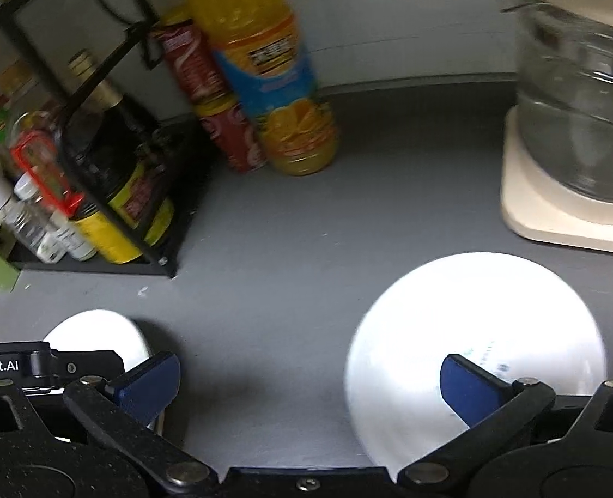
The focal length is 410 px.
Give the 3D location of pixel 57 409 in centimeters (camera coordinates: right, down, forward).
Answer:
(-5.7, 3.6, 7.4)

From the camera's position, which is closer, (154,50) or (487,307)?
(487,307)

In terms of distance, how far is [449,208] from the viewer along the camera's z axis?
0.335 metres

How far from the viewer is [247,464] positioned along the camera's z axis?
262 mm

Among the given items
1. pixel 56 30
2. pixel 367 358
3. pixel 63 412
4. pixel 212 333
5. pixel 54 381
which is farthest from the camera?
pixel 56 30

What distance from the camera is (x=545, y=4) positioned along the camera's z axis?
164 millimetres

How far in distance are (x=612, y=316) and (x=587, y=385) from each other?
73 mm

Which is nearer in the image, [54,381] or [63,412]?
[63,412]

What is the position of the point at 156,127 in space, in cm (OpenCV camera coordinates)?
(-16.5, -13.4, 40.7)

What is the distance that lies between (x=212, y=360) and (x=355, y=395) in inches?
5.42

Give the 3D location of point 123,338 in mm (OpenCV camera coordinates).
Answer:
(-166, 80, 332)

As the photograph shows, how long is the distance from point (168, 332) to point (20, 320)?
28.3 cm

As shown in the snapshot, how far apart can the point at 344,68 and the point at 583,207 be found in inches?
10.71

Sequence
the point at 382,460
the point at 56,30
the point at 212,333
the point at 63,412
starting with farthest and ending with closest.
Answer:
the point at 56,30 > the point at 212,333 > the point at 382,460 > the point at 63,412

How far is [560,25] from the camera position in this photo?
0.167 m

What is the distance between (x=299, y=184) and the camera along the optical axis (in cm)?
41.0

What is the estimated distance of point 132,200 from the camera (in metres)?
0.352

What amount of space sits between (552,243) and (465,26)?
0.704 ft

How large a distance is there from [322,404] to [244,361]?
0.076m

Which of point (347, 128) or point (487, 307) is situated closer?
point (487, 307)

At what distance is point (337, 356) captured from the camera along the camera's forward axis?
0.956 ft

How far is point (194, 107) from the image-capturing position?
39.1cm

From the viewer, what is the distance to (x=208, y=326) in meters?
0.345
